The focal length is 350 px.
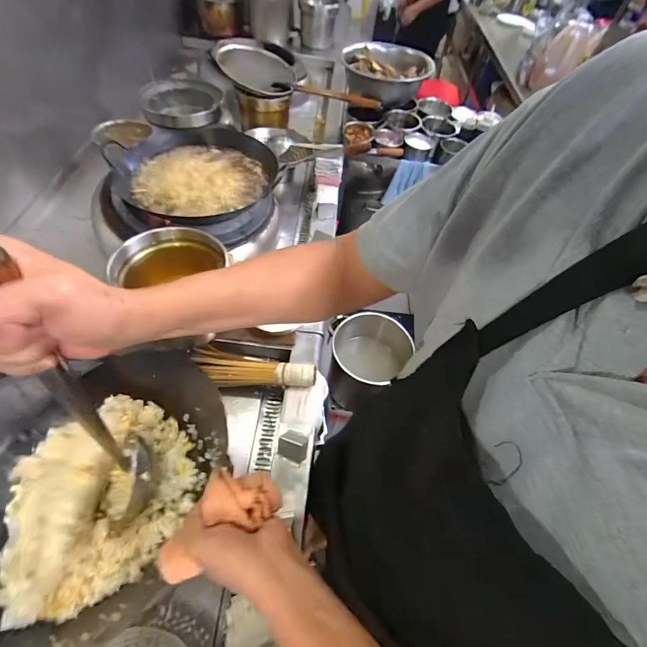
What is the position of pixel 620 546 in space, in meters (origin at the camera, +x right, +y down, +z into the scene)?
(0.130, 0.097, 0.153)

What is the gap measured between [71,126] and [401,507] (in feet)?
4.787

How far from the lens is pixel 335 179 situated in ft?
3.947

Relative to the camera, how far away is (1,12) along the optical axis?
3.746 ft

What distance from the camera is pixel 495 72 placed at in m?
2.065

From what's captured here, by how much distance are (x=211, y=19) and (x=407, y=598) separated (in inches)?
95.86

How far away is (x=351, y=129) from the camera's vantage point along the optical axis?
1295mm

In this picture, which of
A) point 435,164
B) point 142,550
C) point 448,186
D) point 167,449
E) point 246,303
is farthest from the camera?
point 435,164

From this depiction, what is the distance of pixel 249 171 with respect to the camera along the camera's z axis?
3.389 feet

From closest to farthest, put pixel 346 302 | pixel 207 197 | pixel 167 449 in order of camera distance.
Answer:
pixel 346 302 → pixel 167 449 → pixel 207 197

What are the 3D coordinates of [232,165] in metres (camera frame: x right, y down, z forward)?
(-0.268, -0.464, 1.026)

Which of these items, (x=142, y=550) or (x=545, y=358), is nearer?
(x=545, y=358)

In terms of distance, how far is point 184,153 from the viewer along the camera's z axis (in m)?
1.038

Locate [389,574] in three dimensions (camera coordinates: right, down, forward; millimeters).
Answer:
(66, 249, 347)

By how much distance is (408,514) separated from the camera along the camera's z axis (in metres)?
0.391

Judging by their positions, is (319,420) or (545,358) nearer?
(545,358)

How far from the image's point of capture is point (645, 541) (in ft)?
0.476

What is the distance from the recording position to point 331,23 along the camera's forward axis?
5.783 feet

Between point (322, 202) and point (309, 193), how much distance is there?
0.120 m

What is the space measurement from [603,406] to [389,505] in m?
0.303

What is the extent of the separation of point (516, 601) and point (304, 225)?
41.79 inches

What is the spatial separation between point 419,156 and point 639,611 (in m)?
1.406
